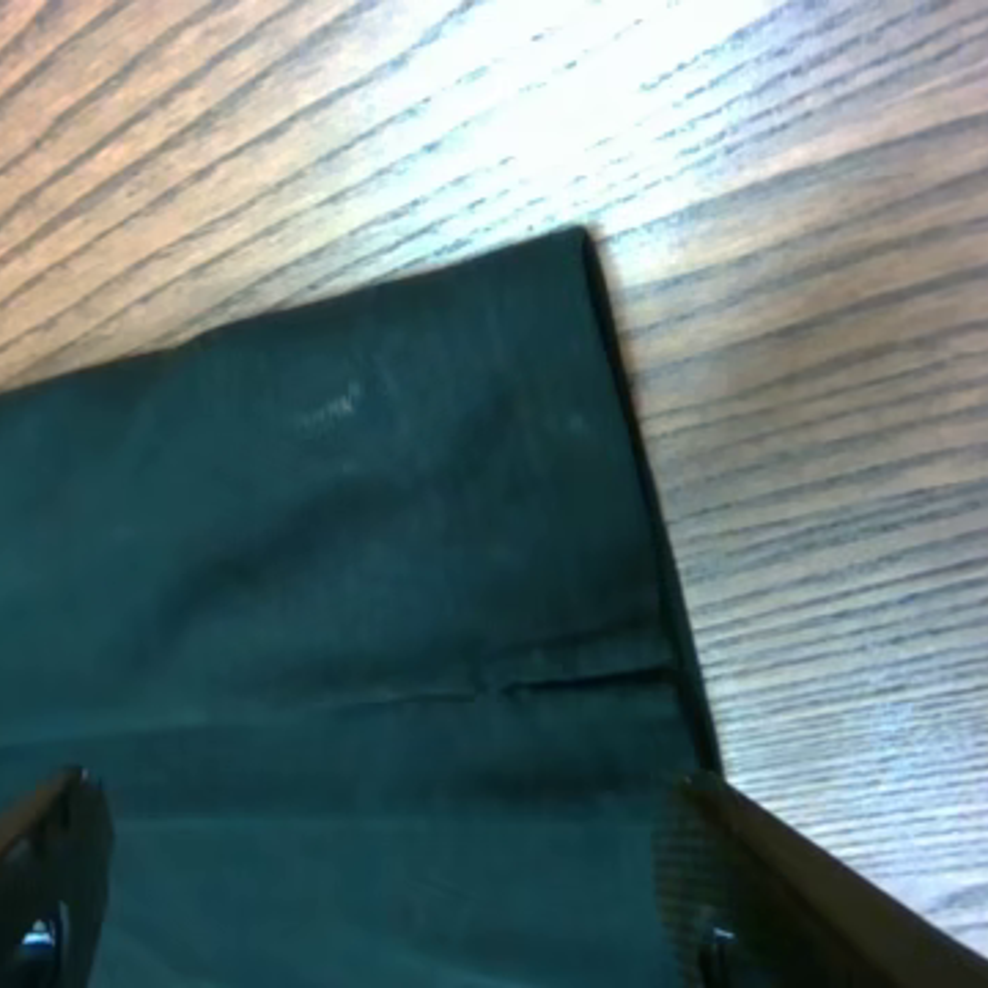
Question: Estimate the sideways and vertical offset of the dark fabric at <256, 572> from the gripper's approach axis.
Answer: 3 cm to the left, then 4 cm down

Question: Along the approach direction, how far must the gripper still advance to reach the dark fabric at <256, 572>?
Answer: 13 cm

